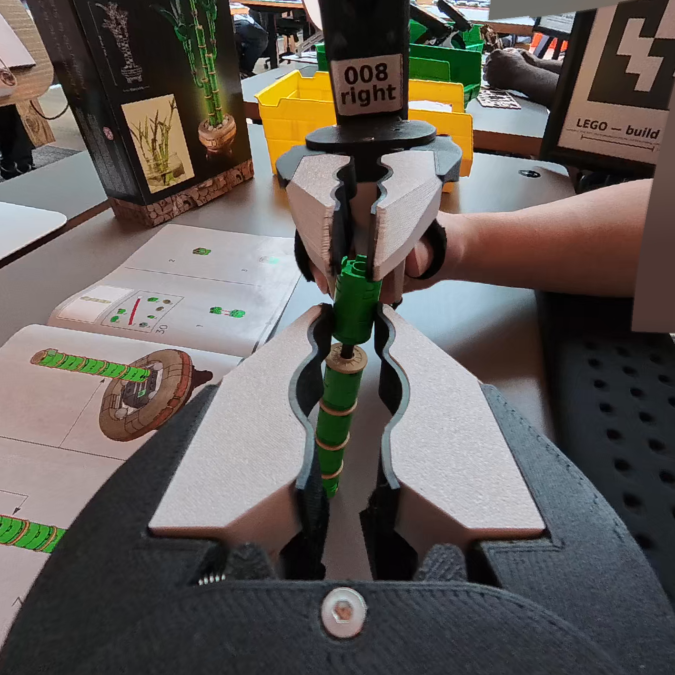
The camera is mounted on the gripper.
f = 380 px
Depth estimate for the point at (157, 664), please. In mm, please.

46 millimetres or so.

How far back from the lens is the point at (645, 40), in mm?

About 485 millimetres.

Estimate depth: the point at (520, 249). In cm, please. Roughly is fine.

It's roughly 29 centimetres from the lens.

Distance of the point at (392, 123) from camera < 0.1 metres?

No.

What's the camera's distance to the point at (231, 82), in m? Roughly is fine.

That's 0.48 metres.

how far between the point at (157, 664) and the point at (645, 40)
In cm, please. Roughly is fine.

About 74 centimetres, straight-line.

